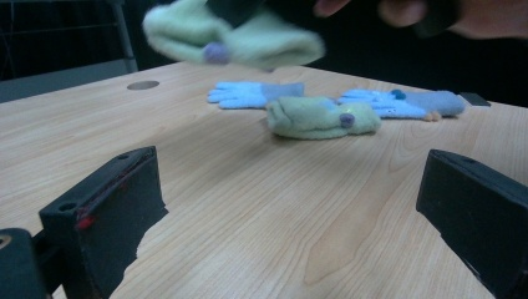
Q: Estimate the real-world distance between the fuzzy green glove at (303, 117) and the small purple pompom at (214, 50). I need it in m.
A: around 0.127 m
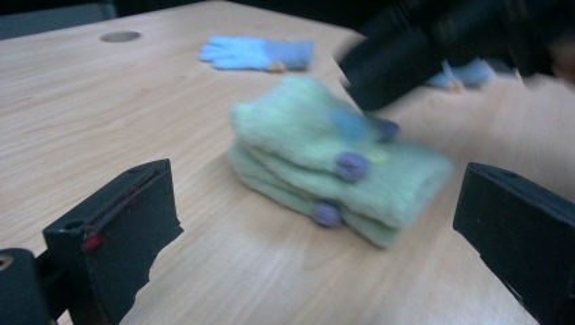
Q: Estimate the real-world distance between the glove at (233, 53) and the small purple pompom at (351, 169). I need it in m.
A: around 0.248 m
